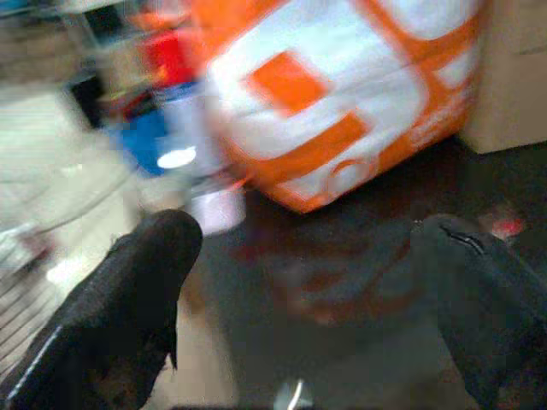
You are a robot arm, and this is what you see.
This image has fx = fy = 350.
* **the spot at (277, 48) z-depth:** 276 mm.
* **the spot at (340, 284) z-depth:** 345 mm.
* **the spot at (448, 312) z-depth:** 82 mm.
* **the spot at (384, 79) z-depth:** 303 mm.
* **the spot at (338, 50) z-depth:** 283 mm.
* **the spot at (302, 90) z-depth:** 295 mm.
